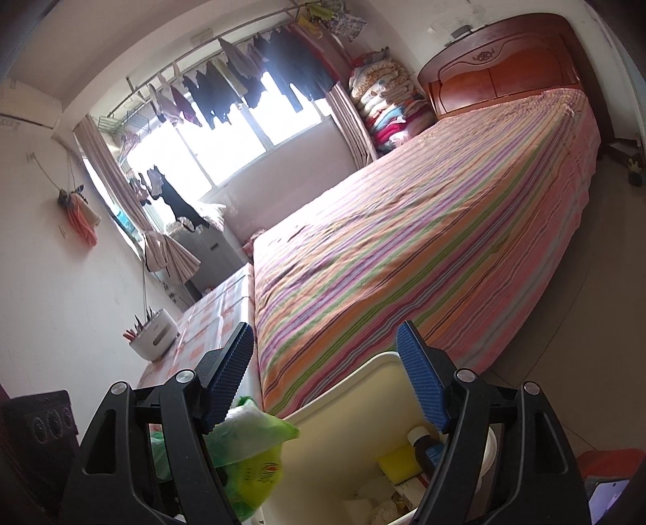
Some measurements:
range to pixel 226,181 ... 2.54 metres
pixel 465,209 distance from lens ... 0.41 metres
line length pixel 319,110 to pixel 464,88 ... 1.76 metres
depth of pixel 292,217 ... 1.49 metres
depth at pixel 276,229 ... 1.42 metres
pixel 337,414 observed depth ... 0.24 metres
